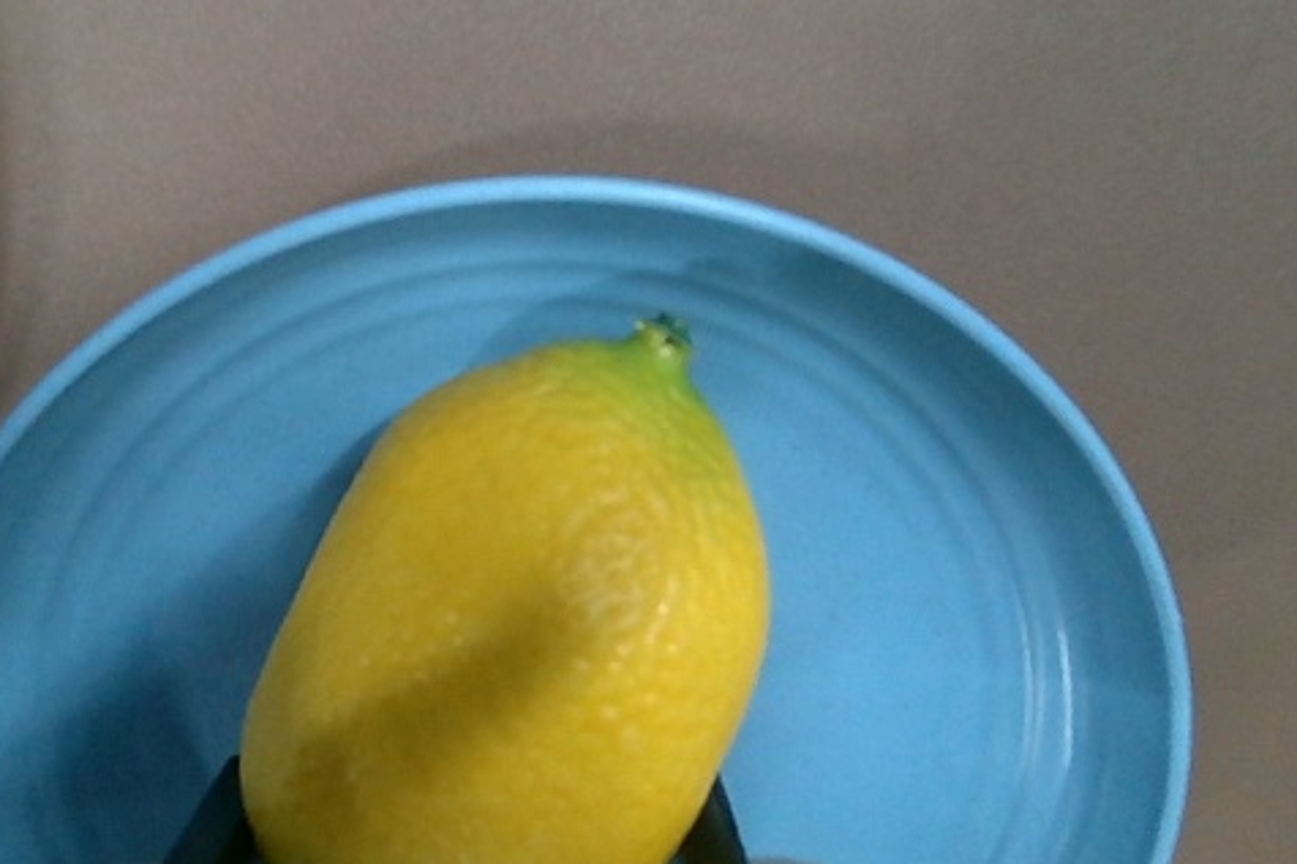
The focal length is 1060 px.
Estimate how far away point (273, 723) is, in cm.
13.0
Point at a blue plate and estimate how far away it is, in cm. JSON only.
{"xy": [965, 734], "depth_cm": 18.0}
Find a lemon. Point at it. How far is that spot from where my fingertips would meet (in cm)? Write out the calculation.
Where the fingertips would meet: pixel (471, 794), depth ≈ 16.4 cm
Lemon: pixel (499, 699), depth ≈ 11.8 cm
Ahead = object depth - fingertip depth = 11.8 - 16.4 = -4.6 cm
Right of the fingertips ≈ 0.6 cm
Down from the fingertips ≈ -2.7 cm
Straight-line distance = √(ahead² + right² + down²) = √((-4.6)² + 0.6² + (-2.7)²) = 5.4 cm
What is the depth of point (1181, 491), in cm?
17.8
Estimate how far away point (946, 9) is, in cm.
15.3
